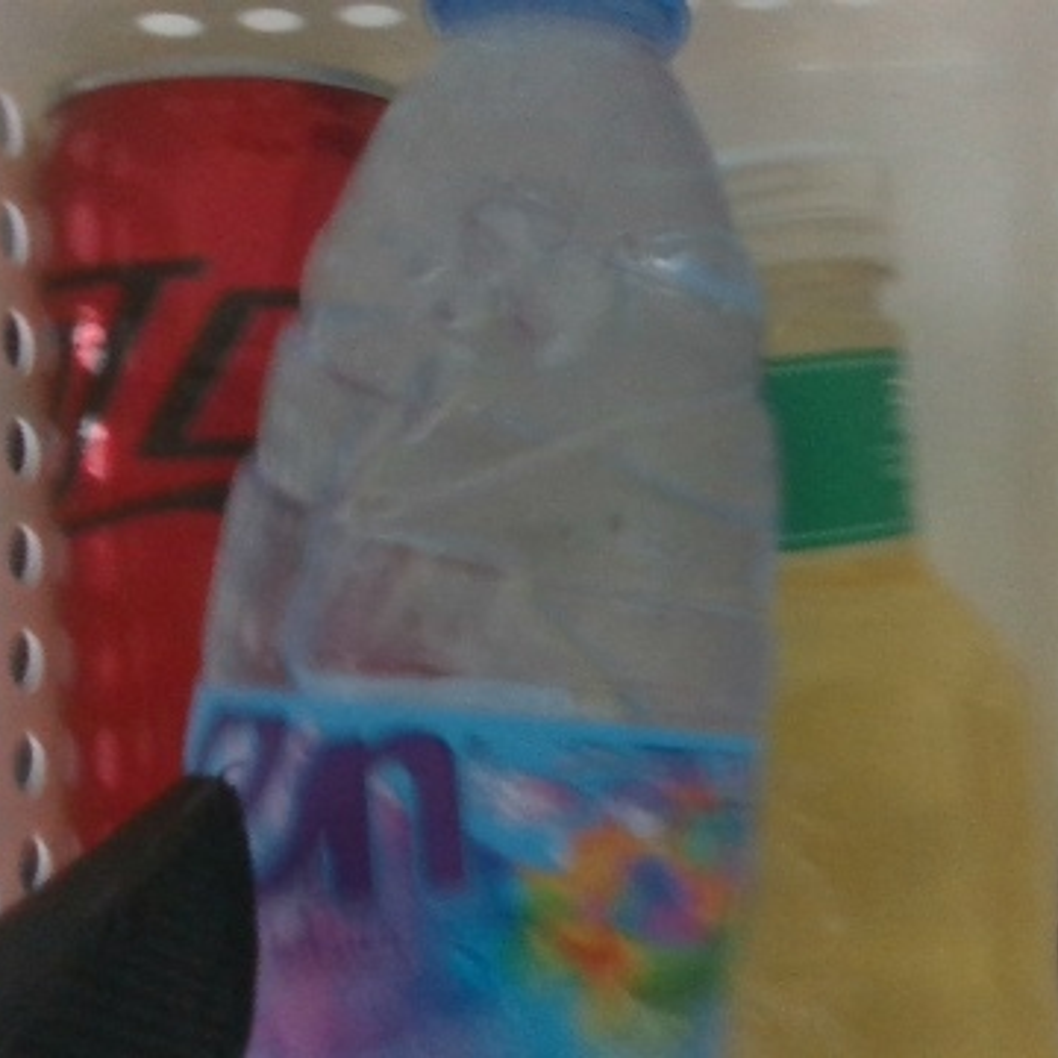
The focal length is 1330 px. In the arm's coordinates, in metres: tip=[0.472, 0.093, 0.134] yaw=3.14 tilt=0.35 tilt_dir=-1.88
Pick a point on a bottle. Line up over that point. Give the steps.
Bottle: pixel (480, 718)
Going straight down, the gripper lands at: (611, 768)
Offset right in the image ≈ -0.016 m
Offset up in the image ≈ 0.007 m
Image right, in the arm's axes = (cos(yaw), sin(yaw)) = (cos(3.14), sin(3.14)) = (-1.000, 0.002)
Image up, in the arm's axes = (-sin(yaw), cos(yaw)) = (-0.002, -1.000)
Move = offset right · image right + offset up · image up = -0.016 · (-1.000, 0.002) + 0.007 · (-0.002, -1.000) = (0.016, -0.007) m
New position = tip + move = (0.472, 0.093) + (0.016, -0.007) = (0.488, 0.086) m
Distance to move = √(0.016² + (-0.007)²) = 0.017 m
Lined up to begin with (within 0.02 m)? 0.017 < 0.02, so yes
